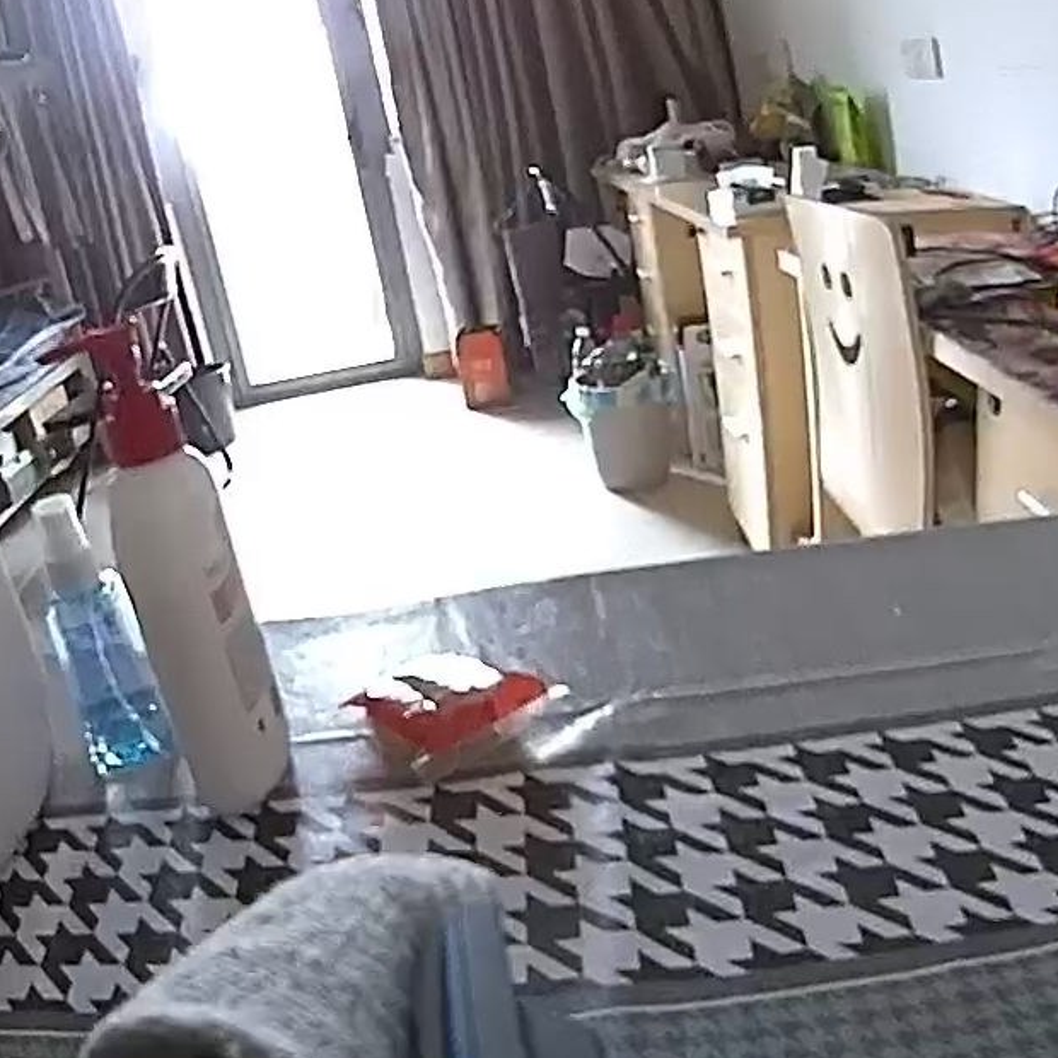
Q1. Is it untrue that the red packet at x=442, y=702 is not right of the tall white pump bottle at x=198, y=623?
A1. Yes

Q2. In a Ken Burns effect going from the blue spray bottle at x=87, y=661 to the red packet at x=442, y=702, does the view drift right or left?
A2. Right

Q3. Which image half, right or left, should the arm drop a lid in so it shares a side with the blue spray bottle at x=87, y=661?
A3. Left

